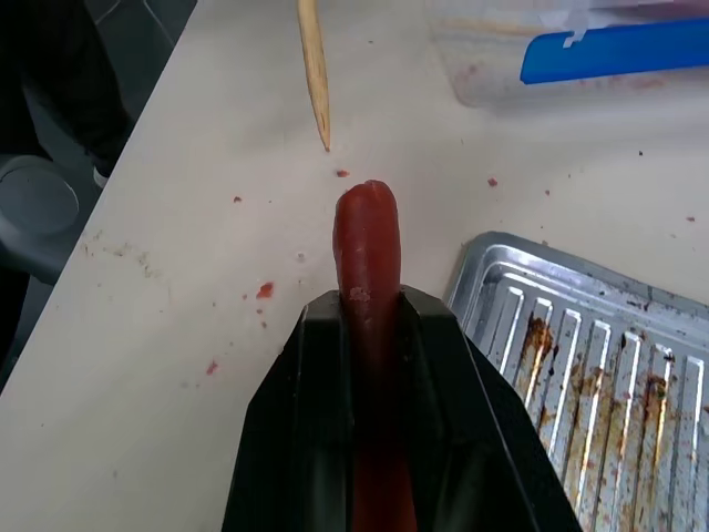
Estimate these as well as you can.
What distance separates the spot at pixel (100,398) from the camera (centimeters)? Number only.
16.3
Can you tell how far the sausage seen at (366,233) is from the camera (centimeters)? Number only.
8.7
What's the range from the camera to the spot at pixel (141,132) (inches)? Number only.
8.7
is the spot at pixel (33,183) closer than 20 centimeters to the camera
No
